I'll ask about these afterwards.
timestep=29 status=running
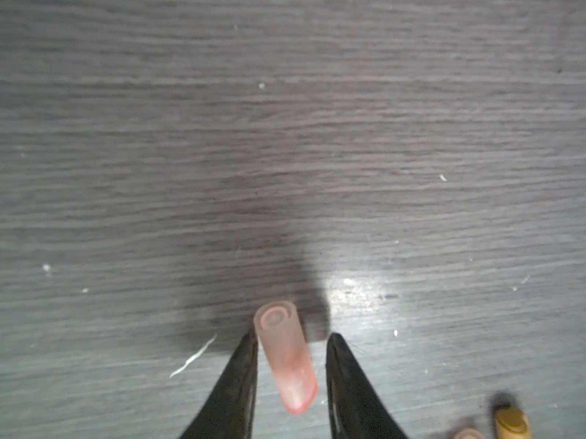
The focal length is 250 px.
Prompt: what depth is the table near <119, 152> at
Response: approx. 0.072 m

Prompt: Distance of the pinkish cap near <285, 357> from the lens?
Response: approx. 0.086 m

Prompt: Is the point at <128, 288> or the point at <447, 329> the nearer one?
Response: the point at <128, 288>

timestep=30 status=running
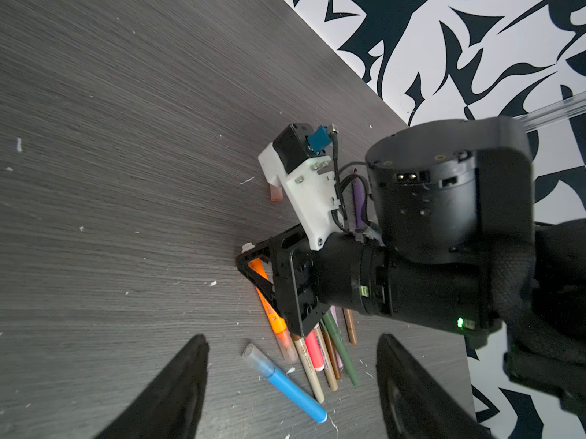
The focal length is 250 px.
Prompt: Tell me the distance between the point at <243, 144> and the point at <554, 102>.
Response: approx. 0.847 m

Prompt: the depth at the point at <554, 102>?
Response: approx. 0.641 m

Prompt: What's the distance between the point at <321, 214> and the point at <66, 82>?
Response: approx. 0.235 m

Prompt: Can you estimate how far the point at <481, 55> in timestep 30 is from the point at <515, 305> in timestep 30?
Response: approx. 0.641 m

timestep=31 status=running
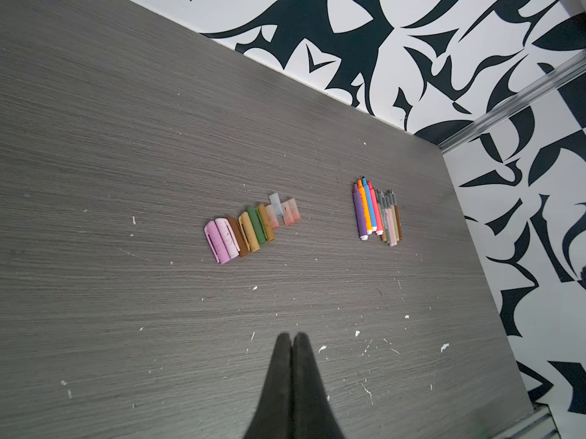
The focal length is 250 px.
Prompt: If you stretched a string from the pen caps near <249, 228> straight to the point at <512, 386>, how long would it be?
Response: approx. 0.705 m

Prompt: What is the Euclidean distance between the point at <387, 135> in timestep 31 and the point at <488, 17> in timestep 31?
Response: approx. 0.303 m

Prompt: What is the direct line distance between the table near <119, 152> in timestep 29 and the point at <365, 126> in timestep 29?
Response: approx. 0.077 m

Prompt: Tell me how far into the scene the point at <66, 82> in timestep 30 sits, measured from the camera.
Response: approx. 0.198 m

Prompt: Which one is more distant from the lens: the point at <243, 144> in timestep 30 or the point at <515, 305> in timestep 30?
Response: the point at <243, 144> in timestep 30

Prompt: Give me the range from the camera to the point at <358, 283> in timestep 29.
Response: approx. 0.097 m

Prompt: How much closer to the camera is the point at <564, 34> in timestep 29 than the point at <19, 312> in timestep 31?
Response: 0.155 m

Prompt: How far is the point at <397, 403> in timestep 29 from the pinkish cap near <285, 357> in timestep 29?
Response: approx. 0.073 m

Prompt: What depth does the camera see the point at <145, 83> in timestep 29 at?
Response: approx. 0.068 m

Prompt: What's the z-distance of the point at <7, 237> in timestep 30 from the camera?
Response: approx. 0.164 m

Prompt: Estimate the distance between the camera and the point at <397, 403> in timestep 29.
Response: approx. 0.120 m

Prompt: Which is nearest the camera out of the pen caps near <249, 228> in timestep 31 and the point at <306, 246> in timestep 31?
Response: the pen caps near <249, 228> in timestep 31

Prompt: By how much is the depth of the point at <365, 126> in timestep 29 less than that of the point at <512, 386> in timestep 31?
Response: 0.509 m

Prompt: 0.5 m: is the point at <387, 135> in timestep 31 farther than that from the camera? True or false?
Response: true

